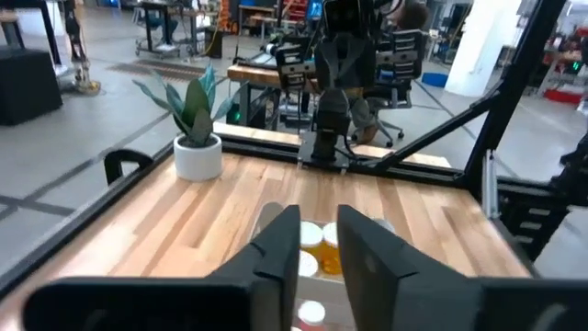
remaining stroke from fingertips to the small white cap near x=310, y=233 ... 10 inches
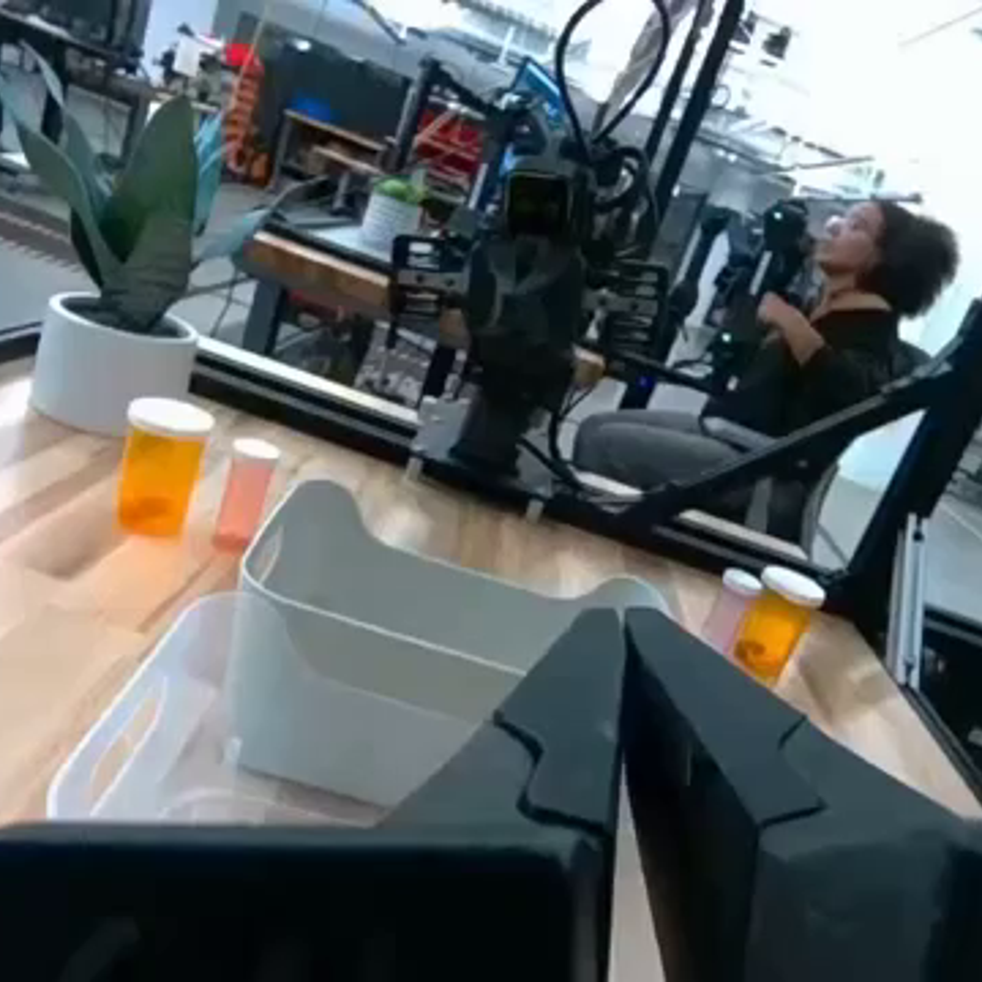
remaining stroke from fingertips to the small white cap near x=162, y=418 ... 15 inches
